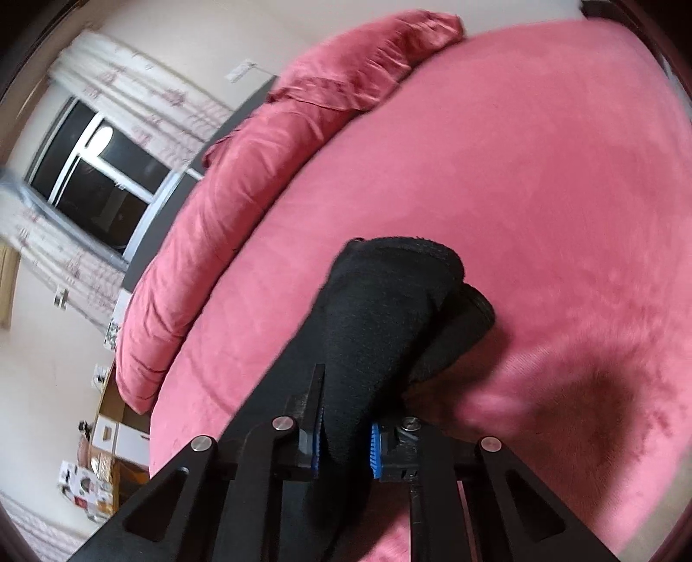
farther item, the pants @ (389, 311) vs the spot at (119, 281)	The spot at (119, 281).
the spot at (368, 400) distance to camera	84 mm.
the spot at (142, 279) depth from viewpoint	741 mm.
farther target (the spot at (452, 202), the spot at (398, 161))	The spot at (398, 161).
the spot at (413, 440) or the spot at (227, 419) in front	The spot at (413, 440).
